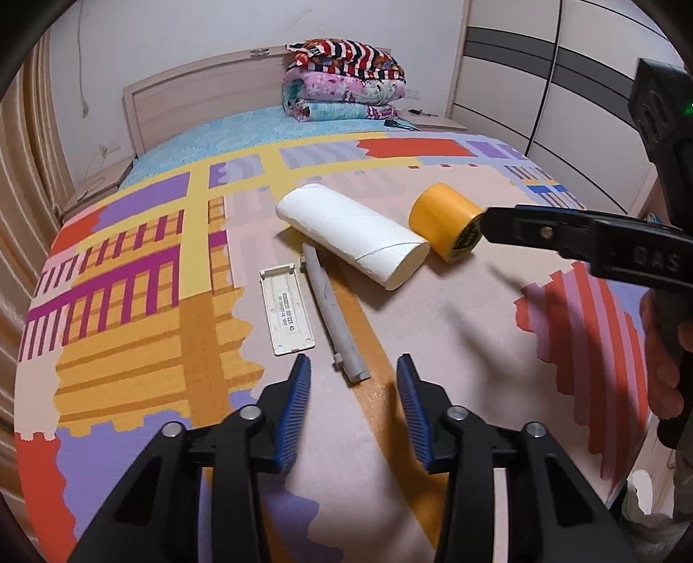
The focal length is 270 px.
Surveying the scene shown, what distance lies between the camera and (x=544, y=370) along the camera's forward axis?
137 mm

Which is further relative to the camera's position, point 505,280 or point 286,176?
point 286,176

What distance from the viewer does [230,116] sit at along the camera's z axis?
4.574 feet

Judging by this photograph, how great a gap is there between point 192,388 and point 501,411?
174 millimetres

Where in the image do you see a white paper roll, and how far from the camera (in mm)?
[351, 241], 157 mm

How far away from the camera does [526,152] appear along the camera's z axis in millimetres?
1398

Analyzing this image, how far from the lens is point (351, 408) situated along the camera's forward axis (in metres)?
0.12

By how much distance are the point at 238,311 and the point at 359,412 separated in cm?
9.2

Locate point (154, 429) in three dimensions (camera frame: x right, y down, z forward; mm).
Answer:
(-106, 79, 102)

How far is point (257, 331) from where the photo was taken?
14.8 cm

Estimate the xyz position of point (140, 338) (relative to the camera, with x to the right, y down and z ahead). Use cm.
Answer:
(-13.6, 3.5, 13.6)

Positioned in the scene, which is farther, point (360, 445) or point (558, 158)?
point (558, 158)

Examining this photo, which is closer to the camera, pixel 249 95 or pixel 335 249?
pixel 335 249

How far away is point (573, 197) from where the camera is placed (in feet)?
1.05

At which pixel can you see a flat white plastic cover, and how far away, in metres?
[287,311], 0.157 metres

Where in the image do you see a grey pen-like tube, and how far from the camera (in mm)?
[333, 320], 146 mm

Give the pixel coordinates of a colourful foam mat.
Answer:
(140,346)

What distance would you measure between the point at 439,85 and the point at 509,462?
8.052 ft

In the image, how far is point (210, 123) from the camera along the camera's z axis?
1349 millimetres

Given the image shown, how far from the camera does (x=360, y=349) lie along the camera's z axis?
0.478 ft

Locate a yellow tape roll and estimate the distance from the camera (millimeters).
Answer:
(447, 221), 165 millimeters

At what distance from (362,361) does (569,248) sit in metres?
0.11
